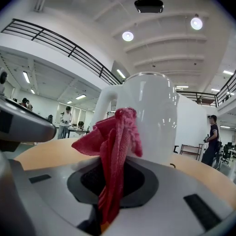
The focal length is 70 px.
What's the depth of the red cloth at (113,138) in this frame? ~0.08m
What's the depth of the point at (105,156) in this frame? ~0.08m
What's the depth of the point at (80,81) in this frame? ~2.53m
What's the depth of the point at (121,56) in this frame? ~3.77m
What's the depth of the point at (68,67) in this frame? ~1.69m
